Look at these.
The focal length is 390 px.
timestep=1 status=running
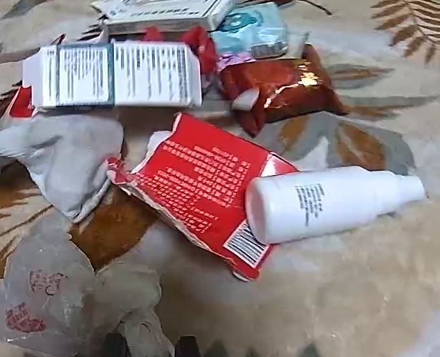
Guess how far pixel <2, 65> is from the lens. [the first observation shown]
around 0.314m

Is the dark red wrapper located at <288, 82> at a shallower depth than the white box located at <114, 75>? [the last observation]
no

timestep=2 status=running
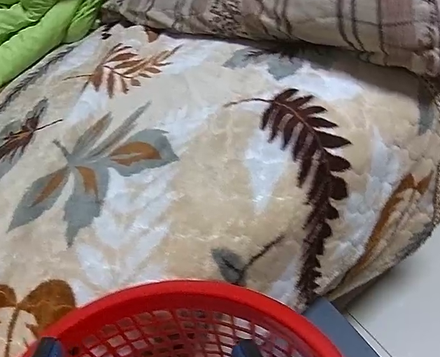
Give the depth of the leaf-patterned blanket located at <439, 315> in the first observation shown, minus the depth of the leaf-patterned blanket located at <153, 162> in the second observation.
-0.166m

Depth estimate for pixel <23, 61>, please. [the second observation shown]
around 0.613m

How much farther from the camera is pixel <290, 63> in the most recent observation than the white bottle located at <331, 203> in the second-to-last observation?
0.223m

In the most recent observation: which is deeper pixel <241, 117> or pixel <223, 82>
pixel <223, 82>

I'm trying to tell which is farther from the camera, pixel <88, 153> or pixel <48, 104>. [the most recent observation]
pixel <48, 104>

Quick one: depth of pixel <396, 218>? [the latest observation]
around 0.371m

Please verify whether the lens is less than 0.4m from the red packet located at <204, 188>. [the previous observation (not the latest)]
yes

